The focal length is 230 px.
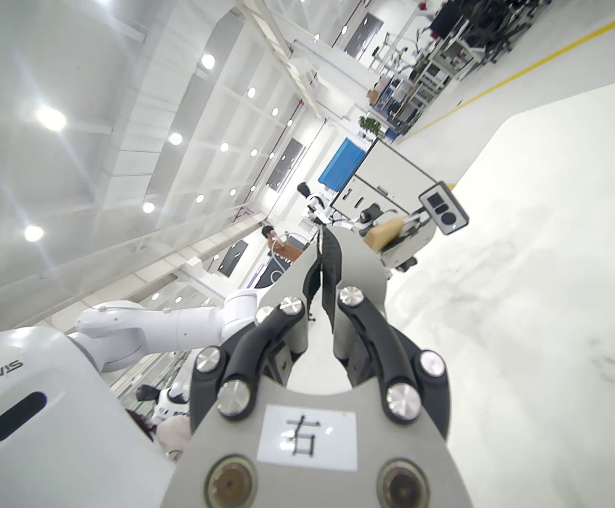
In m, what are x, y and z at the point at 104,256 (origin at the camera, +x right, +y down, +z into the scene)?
(-3.393, 0.208, 3.591)

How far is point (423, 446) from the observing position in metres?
0.05

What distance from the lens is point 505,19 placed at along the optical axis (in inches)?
102.38

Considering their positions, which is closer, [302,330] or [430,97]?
[302,330]

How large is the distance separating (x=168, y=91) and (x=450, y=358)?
13.288 feet

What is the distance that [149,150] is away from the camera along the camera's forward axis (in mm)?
3244

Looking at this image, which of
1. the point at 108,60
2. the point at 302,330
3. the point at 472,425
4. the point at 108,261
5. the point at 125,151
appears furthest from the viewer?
the point at 108,261

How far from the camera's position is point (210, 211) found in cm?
553.8

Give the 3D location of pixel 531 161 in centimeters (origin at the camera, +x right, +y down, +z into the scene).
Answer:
(34.5, -12.8, 34.3)

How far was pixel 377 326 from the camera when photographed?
0.08 m

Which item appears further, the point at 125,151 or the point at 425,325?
the point at 125,151

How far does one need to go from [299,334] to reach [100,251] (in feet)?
15.74

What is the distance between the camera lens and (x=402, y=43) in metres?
4.55

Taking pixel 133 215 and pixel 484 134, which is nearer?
pixel 484 134

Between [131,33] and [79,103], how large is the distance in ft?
3.19

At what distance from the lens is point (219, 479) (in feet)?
0.14

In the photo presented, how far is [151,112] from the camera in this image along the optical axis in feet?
9.66

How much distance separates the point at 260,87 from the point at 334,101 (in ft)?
6.52

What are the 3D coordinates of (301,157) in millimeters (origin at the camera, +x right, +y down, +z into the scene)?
(-222, -2292, 6093)

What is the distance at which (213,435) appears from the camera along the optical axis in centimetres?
4.9

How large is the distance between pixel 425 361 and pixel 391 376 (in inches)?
0.58

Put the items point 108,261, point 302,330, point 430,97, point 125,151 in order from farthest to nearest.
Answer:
point 430,97 > point 108,261 > point 125,151 > point 302,330

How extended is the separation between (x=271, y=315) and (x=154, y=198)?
190.57 inches
